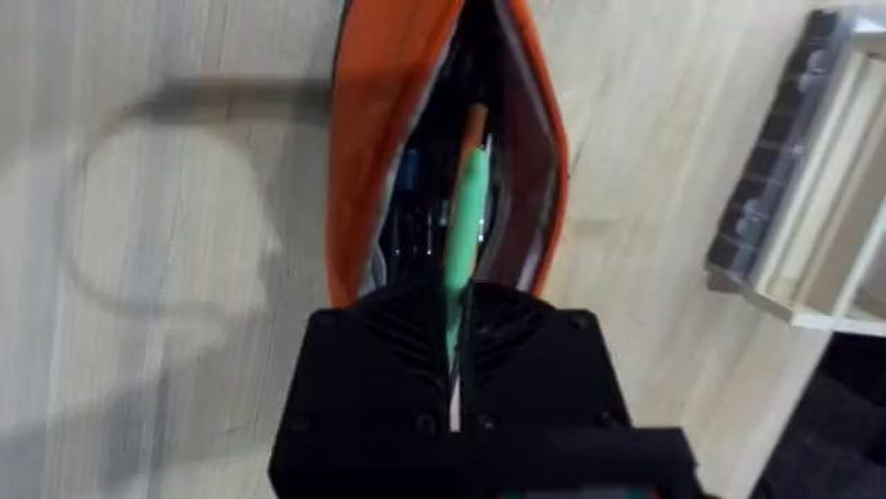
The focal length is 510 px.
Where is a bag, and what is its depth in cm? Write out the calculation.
Location: (463, 82)
Endpoints: (331, 153), (566, 153)
Size in pixels = 566 - 331 = 235 px
Actual size ~ 10.5 cm
Distance from the camera = focal length * actual size / size in pixels = 510 * 10.5 / 235 = 22.8 cm
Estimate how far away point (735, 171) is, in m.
0.37
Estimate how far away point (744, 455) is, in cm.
49.0
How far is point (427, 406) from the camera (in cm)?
13.2
